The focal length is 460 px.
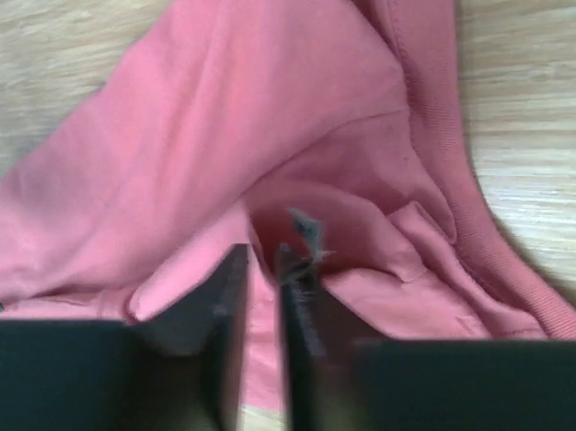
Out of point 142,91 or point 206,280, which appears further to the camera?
point 142,91

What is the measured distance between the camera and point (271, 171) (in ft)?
0.707

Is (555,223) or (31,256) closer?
(555,223)

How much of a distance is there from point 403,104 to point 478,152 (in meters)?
0.033

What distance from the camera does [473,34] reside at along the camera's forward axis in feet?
0.508

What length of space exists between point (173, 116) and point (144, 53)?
3.3 cm

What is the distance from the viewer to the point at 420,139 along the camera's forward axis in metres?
0.174

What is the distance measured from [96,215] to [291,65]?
0.192 m

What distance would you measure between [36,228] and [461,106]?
33.3 centimetres

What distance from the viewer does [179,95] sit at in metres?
0.222

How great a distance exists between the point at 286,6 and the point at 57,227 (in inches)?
10.35

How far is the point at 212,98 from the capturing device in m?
0.213

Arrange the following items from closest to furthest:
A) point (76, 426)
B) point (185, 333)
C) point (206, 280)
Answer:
point (76, 426) → point (185, 333) → point (206, 280)

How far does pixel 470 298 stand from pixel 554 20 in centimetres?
10.3

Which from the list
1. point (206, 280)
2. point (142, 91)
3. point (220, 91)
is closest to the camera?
point (206, 280)

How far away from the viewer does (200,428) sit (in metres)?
0.063

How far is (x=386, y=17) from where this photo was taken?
0.164 metres

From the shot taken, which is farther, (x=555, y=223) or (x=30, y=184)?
(x=30, y=184)

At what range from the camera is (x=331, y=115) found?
0.186 m

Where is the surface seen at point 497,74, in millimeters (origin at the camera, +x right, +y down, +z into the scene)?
(71, -48, 157)

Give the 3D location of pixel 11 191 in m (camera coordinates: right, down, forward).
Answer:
(-0.217, -0.019, 0.352)

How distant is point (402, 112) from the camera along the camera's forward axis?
17.1cm

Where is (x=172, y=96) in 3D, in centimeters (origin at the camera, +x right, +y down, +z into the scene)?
(-5.7, -5.9, 22.4)
